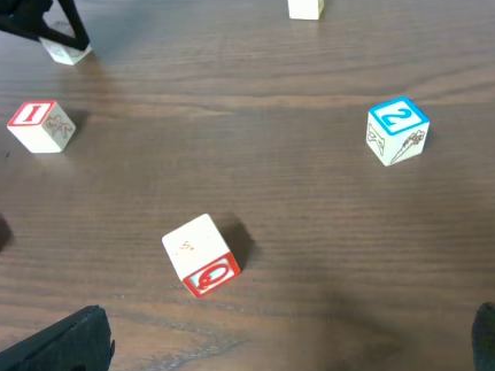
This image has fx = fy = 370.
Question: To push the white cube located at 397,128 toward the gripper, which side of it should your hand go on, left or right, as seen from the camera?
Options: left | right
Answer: right

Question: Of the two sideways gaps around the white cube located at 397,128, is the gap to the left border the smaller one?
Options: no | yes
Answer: no

